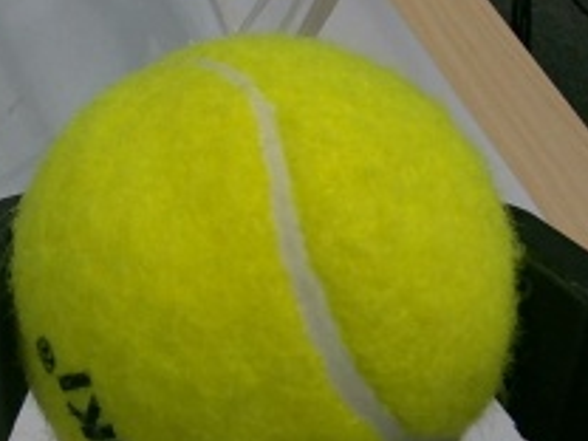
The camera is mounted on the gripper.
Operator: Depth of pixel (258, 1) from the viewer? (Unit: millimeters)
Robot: 369
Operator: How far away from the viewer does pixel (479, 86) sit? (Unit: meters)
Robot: 0.44
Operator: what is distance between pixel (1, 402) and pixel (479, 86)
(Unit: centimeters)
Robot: 41
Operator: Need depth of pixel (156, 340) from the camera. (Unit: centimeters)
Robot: 6
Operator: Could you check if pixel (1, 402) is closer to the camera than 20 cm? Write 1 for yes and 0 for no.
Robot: 1
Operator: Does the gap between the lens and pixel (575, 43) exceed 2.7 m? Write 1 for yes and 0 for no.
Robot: 0
